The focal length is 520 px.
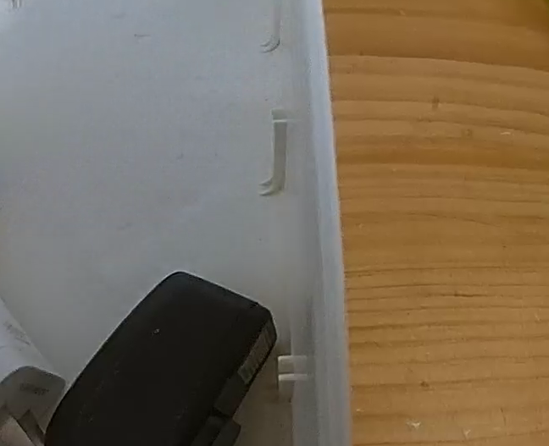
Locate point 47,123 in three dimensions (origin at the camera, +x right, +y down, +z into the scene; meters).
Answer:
(-0.079, -0.040, 0.174)

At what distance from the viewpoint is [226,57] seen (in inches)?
7.23

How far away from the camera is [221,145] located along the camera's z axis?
6.56 inches

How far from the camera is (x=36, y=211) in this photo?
15.9 centimetres

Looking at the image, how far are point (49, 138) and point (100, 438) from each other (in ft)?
0.36

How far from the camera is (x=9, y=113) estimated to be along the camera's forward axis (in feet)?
0.58

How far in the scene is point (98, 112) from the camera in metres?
0.17

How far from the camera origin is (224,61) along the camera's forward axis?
0.601ft

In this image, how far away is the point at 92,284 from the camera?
14.8 centimetres

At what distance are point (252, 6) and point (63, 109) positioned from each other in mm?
80

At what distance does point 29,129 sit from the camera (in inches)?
6.82

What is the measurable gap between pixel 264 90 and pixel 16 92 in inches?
3.72

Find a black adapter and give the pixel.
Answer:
(157,404)

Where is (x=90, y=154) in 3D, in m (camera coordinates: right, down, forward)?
(-0.060, -0.026, 0.167)

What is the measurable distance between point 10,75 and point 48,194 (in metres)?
0.07
